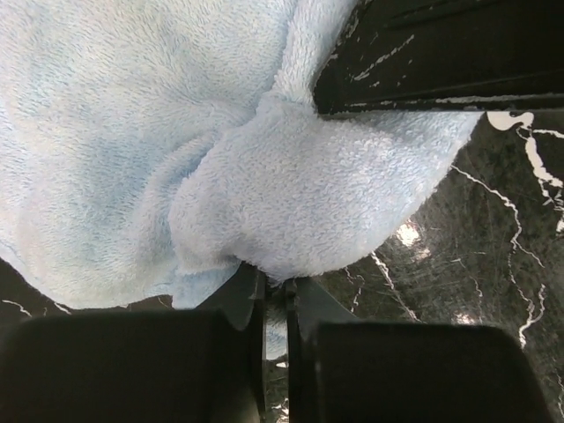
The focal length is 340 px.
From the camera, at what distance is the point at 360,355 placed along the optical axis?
4.1 centimetres

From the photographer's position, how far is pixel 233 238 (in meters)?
0.124

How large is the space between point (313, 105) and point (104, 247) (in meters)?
0.096

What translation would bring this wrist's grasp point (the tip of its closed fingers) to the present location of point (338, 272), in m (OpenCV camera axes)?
(0.027, 0.007, 0.006)

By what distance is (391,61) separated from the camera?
9.1cm

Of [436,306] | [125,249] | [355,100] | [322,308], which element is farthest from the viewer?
[436,306]

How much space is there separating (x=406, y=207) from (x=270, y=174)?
0.167ft

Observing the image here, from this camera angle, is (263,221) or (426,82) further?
(263,221)

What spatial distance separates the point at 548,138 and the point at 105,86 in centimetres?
17.0

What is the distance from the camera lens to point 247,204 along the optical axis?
0.122 m

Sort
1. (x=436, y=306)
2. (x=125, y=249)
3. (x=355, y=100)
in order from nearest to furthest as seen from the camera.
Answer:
(x=355, y=100), (x=125, y=249), (x=436, y=306)

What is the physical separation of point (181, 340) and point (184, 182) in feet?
0.295

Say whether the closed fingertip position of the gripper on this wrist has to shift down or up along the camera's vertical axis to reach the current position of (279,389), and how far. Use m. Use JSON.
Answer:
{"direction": "down", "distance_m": 0.070}

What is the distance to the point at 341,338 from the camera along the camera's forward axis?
0.135 ft

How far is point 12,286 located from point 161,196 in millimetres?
100

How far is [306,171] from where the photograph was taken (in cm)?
11.9

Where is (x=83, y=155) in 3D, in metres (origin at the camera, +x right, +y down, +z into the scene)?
(-0.074, -0.022, 0.125)

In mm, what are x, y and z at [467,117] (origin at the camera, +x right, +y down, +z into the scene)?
(63, -33, 116)

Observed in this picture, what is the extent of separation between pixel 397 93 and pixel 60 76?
112 mm

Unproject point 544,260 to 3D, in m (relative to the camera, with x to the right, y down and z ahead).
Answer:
(0.116, 0.020, 0.151)

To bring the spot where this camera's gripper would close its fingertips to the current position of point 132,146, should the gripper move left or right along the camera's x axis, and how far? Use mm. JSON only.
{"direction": "left", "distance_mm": 53}

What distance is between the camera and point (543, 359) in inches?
1.23

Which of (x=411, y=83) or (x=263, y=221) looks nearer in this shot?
(x=411, y=83)

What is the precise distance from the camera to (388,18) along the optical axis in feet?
0.287

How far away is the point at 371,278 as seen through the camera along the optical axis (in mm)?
156

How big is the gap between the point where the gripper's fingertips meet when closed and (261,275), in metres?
0.035

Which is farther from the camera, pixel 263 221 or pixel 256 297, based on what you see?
pixel 263 221
